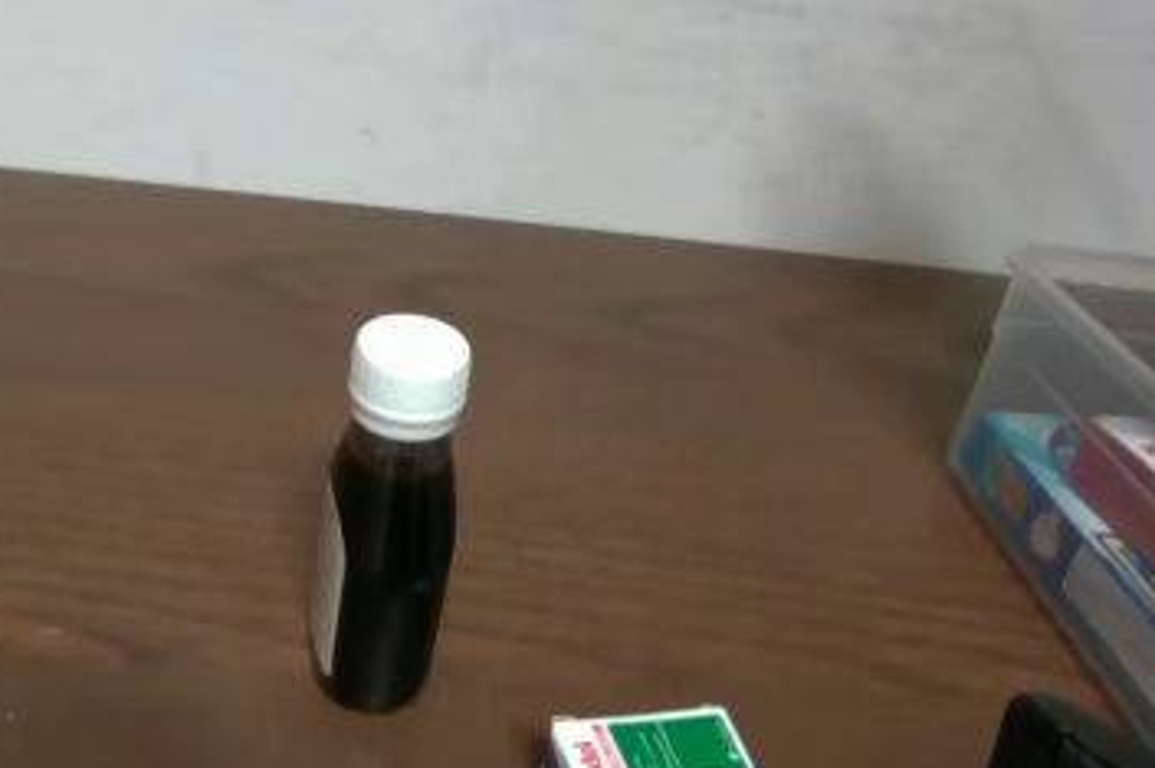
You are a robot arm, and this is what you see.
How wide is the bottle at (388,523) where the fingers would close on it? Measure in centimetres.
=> 3.5 centimetres or so.
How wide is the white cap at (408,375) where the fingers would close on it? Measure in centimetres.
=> 2.8 centimetres or so.
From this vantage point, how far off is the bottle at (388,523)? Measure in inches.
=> It's roughly 10.9 inches from the lens.
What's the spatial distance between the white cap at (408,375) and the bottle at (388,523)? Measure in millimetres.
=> Around 42 millimetres, point to point.
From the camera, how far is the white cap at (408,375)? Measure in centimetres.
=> 25.9 centimetres.
